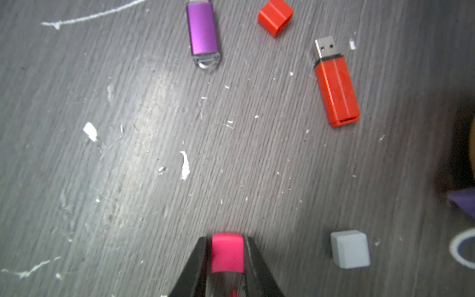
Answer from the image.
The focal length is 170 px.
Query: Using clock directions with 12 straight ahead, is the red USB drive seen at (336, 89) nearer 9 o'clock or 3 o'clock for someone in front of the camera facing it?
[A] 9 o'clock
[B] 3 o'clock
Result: A
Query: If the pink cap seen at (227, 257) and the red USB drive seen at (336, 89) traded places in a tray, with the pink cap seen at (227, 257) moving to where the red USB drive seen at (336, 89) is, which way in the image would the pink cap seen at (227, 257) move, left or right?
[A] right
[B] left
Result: A
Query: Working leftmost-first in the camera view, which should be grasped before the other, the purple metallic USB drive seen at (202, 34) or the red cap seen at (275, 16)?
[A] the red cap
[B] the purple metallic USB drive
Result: B
